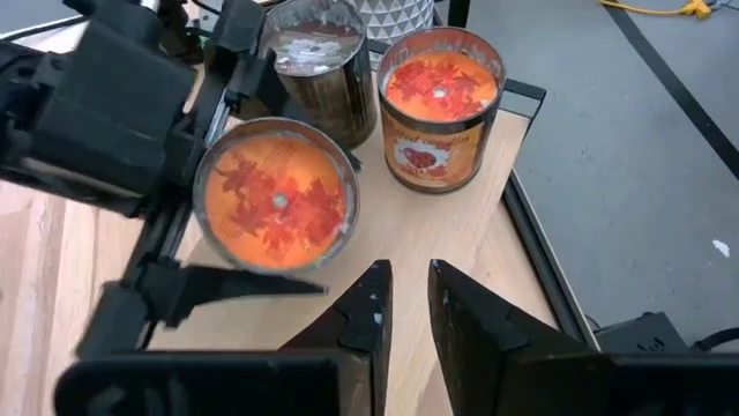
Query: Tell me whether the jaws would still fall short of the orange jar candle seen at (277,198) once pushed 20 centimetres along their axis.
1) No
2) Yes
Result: 1
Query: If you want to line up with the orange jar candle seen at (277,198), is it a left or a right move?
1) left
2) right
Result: 1
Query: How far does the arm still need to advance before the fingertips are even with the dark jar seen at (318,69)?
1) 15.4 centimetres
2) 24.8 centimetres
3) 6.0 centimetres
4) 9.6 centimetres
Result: 1
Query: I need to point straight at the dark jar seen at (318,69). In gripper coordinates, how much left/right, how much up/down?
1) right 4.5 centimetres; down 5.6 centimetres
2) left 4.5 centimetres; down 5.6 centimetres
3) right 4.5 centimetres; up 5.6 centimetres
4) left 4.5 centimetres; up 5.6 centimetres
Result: 4
